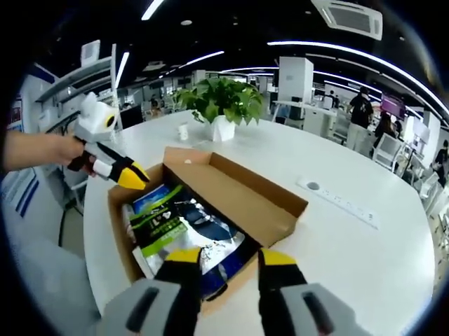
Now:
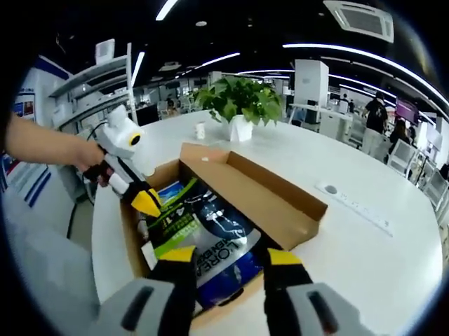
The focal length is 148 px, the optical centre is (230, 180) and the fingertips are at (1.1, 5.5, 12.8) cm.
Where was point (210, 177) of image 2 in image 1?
[193, 180]
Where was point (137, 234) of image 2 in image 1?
[127, 238]
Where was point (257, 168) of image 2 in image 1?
[238, 168]
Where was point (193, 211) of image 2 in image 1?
[180, 214]
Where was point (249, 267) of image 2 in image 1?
[233, 264]
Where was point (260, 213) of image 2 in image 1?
[242, 213]
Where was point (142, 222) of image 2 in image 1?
[131, 227]
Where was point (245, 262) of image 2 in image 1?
[228, 260]
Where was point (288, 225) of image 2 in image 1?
[270, 222]
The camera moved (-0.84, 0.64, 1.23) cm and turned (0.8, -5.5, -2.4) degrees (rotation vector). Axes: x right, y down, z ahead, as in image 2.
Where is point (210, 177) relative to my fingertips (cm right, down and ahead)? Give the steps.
Match in image 1: (193, 180)
Lens distortion: small
Corrected for the turn = (193, 180) rotated by (-0.8, 5.5, 2.4) degrees = (208, 181)
Shift in y = 181 − 177 = 4 px, too small to triangulate
Depth by eye ≈ 27.7 cm
Right of the camera = (x − centre x) × depth ÷ focal length = (210 − 230) × 27.7 ÷ 148 = -3.7 cm
Down from the camera = (y − centre y) × depth ÷ focal length = (177 − 180) × 27.7 ÷ 148 = -0.6 cm
Offset = (right, down, depth) − fingertips = (-3.7, -0.6, 27.7) − (1.1, 5.5, 12.8) = (-4.8, -6.1, 14.9) cm
Between the fingers? no
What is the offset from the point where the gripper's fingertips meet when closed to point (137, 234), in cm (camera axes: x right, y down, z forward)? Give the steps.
Match in image 1: (127, 238)
Lens distortion: too large to triangulate
Depth by eye ≈ 20.6 cm
Right of the camera ≈ -15.9 cm
Down from the camera ≈ 9.3 cm
Offset = (right, down, depth) − fingertips = (-15.9, 9.3, 20.6) − (1.1, 5.5, 12.8) = (-17.0, 3.8, 7.8) cm
Between the fingers? no
